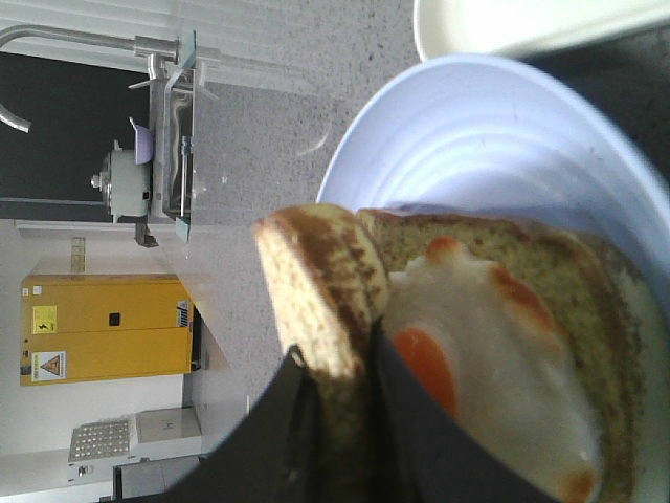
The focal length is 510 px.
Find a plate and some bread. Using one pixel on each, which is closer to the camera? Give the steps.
Plate: pixel (471, 133), depth: about 18.3 cm
Bread: pixel (327, 278), depth: about 9.8 cm
Depths: 9.8 < 18.3
Answer: bread
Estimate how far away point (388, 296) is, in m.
0.11
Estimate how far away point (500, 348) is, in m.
0.13
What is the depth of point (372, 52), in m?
0.27
